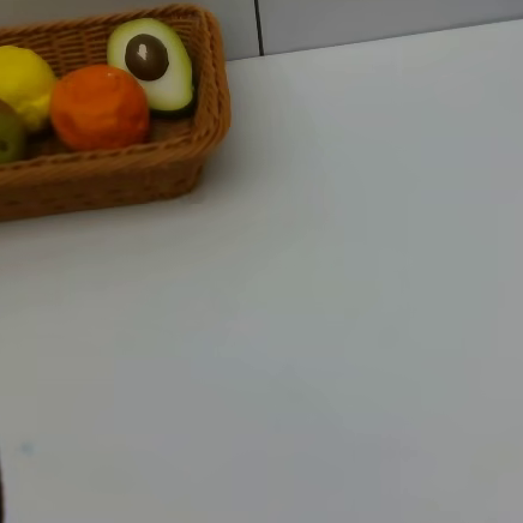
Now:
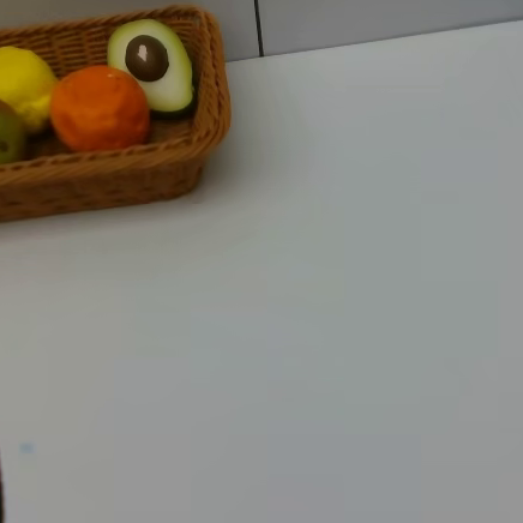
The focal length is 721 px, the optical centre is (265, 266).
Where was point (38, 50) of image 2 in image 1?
[38, 50]
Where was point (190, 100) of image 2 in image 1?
[190, 99]
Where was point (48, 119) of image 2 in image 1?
[48, 118]
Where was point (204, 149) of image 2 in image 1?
[204, 148]
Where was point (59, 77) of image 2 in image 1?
[59, 76]
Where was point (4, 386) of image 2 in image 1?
[3, 386]
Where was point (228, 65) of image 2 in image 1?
[228, 64]
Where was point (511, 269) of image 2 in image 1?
[512, 268]
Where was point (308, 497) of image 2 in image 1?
[309, 497]
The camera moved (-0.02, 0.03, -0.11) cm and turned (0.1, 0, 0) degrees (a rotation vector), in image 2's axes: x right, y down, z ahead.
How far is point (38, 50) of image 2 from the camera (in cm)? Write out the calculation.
In image 1: (38, 50)
Lens distortion: small
Corrected for the turn = (38, 50) rotated by (-0.1, 0, 0) degrees = (38, 51)
Shift in y = 51 − 50 = 1 px, too small to triangulate
Depth by eye ≈ 61.2 cm
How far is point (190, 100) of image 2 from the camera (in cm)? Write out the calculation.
In image 1: (190, 99)
Lens distortion: small
Corrected for the turn = (190, 99) rotated by (-0.1, 0, 0) degrees = (190, 100)
Shift in x = 190 − 190 = 0 px, too small to triangulate
Depth by eye ≈ 58.2 cm
